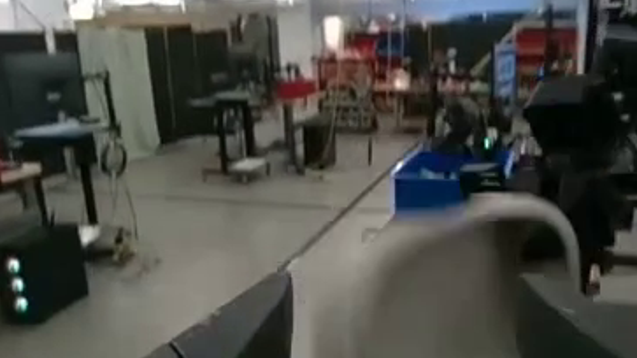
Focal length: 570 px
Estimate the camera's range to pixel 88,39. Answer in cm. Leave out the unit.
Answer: 579.9
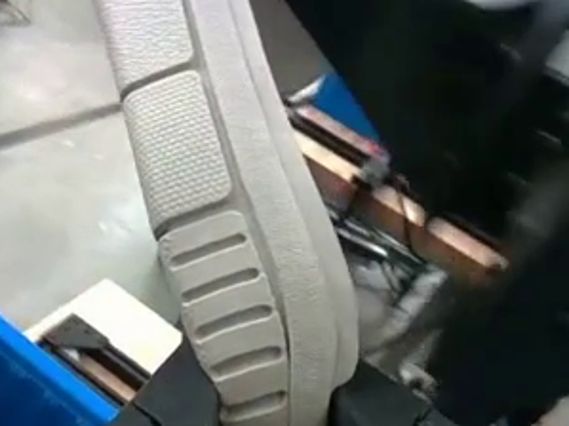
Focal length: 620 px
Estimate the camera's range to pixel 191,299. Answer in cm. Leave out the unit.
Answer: 8.1
